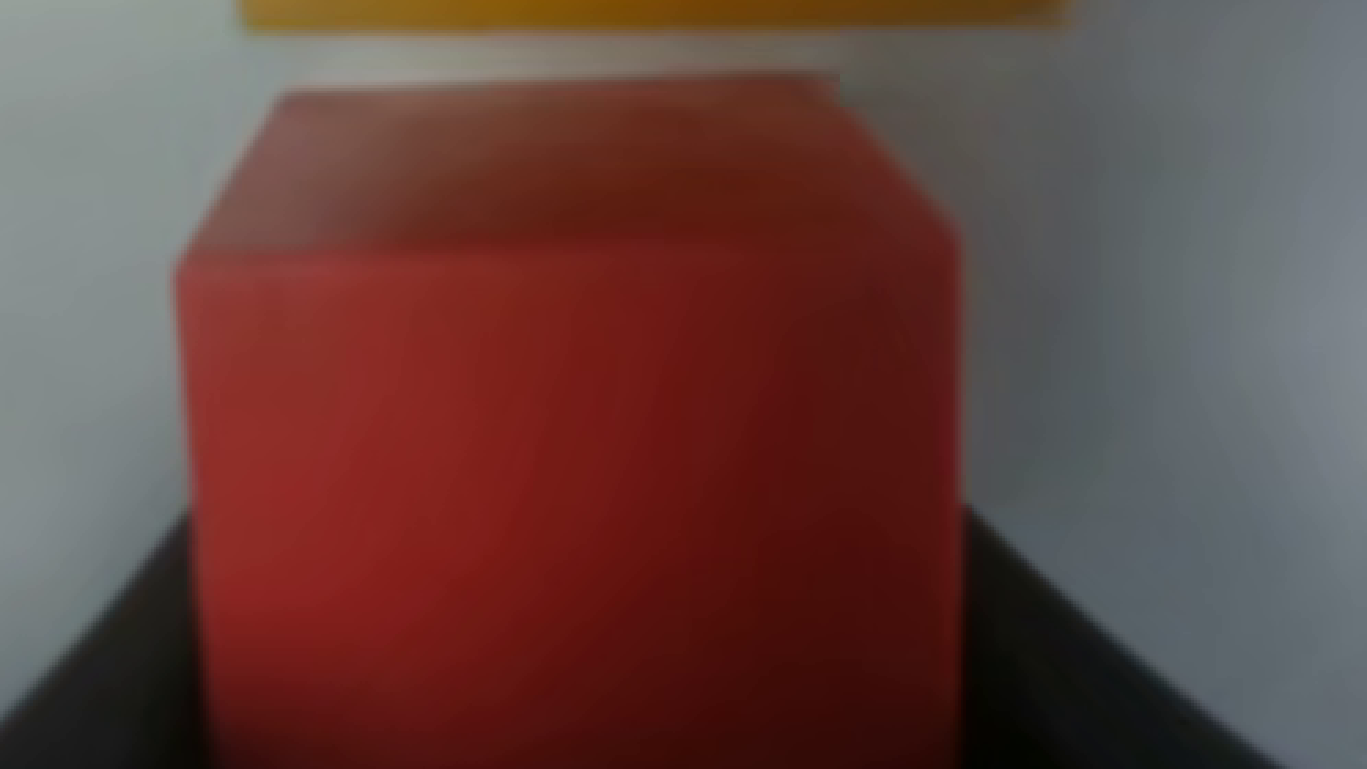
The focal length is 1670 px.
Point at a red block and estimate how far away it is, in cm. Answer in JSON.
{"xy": [572, 372], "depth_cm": 9.1}
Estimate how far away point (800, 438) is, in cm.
9.2
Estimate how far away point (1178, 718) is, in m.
0.101
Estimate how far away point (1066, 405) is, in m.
0.125
